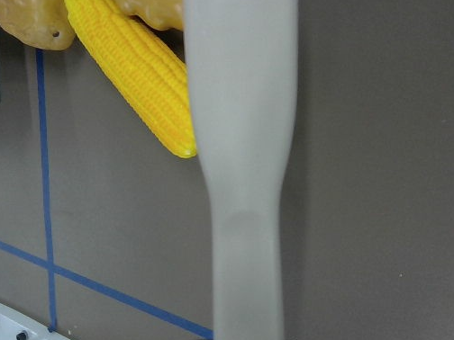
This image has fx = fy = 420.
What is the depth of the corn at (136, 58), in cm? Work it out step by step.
True size ≈ 4.6 cm
Endpoints: (111, 80), (160, 40)
Size in the image = sqrt((160 - 111)^2 + (80 - 40)^2) = 63 px
Depth = focal length * true size / size in the image = 420 * 4.6 / 63 = 30.7 cm
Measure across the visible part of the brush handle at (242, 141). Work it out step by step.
True size ≈ 2.6 cm
Endpoints: (197, 141), (290, 141)
Size in the image = 290 - 197 = 93 px
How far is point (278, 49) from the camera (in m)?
0.11
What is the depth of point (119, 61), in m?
0.29
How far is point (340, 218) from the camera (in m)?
0.28
